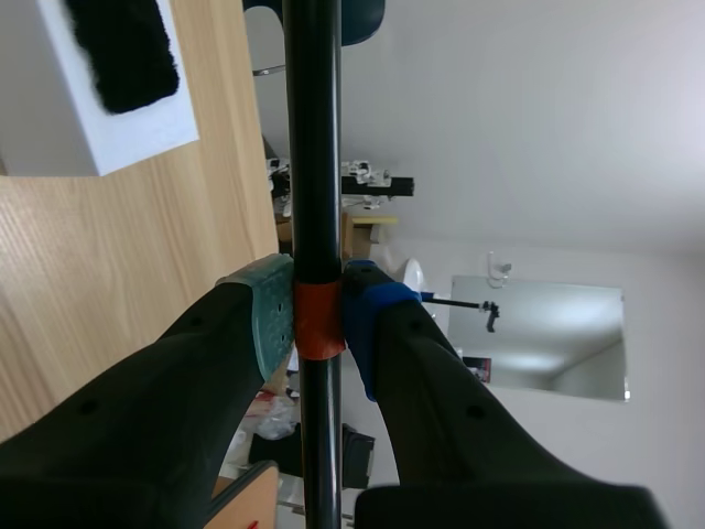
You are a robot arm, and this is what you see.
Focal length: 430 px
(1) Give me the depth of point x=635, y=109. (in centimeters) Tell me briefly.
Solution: Point x=635, y=109 has a depth from the camera of 140.3 centimeters.
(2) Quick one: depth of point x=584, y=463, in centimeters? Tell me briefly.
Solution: Point x=584, y=463 is at a depth of 213.3 centimeters.
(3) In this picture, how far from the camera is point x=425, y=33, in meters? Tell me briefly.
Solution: Point x=425, y=33 sits 1.278 meters from the camera.
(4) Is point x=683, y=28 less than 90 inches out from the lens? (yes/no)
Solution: yes
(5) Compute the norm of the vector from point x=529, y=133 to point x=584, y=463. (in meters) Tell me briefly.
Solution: Measured in 3D, the distance from point x=529, y=133 to point x=584, y=463 is 1.655 meters.
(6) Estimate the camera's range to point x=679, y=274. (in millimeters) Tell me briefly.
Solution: Along the camera's viewing axis, point x=679, y=274 is 2230 millimeters out.
